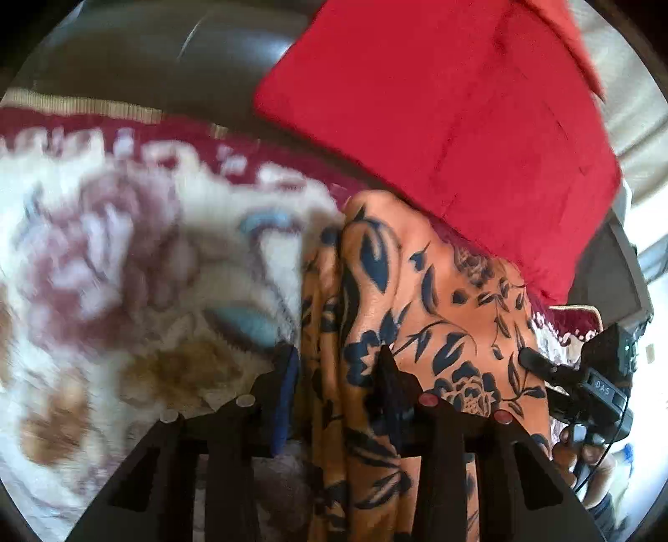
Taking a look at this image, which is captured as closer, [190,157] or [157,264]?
[157,264]

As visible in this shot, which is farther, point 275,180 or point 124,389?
point 275,180

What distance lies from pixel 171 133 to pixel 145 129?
28mm

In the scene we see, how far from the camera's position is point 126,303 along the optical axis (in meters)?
0.10

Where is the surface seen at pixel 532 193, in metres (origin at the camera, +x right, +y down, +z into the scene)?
(0.301, -0.139, 0.282)

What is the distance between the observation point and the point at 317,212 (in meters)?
0.19

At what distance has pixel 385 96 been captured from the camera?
19.6cm

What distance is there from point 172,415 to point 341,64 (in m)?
0.27

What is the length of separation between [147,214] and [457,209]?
0.34 m

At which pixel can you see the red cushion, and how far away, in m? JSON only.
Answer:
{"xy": [439, 104], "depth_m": 0.202}

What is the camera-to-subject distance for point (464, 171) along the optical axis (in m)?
0.26

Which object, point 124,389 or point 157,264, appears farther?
point 157,264

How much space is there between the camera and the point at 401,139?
23.2cm

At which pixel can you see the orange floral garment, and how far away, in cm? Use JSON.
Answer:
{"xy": [439, 292], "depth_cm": 16.7}

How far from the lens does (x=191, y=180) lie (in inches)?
5.93

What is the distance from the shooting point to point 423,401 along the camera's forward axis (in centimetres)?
7.6

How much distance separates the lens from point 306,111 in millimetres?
202

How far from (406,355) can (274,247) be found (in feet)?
0.33

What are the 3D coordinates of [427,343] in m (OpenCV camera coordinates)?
(0.058, 0.036, 0.147)
